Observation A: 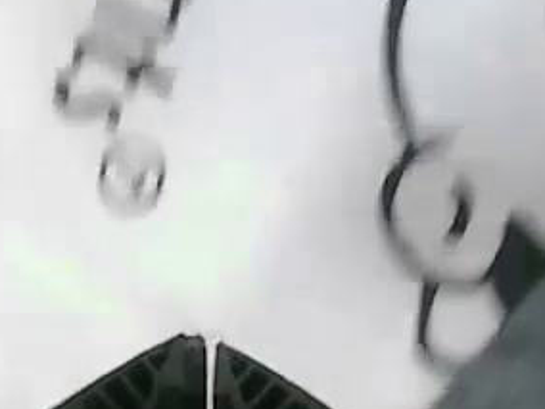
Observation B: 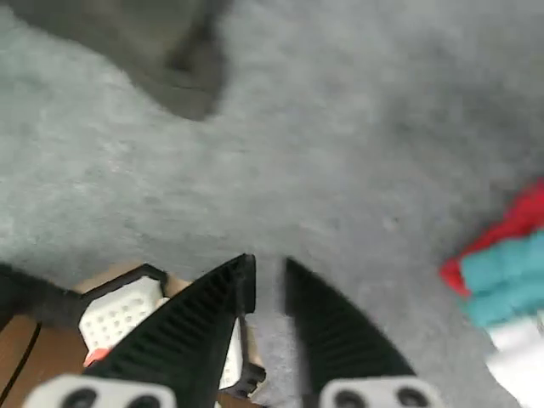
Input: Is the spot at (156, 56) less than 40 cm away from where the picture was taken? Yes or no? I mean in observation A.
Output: yes
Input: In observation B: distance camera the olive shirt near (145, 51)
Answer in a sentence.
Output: The z-distance from the camera to the olive shirt near (145, 51) is 17 cm.
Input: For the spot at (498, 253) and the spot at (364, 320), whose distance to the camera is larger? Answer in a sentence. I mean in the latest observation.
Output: As for the spot at (498, 253) and the spot at (364, 320), the farther away is the spot at (498, 253).
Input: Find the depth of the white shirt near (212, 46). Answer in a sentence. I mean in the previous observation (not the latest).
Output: The white shirt near (212, 46) appears at a camera distance of 17 cm.
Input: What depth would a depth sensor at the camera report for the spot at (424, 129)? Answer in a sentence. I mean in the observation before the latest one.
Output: The distance from the camera to the spot at (424, 129) comes out to 18 cm.
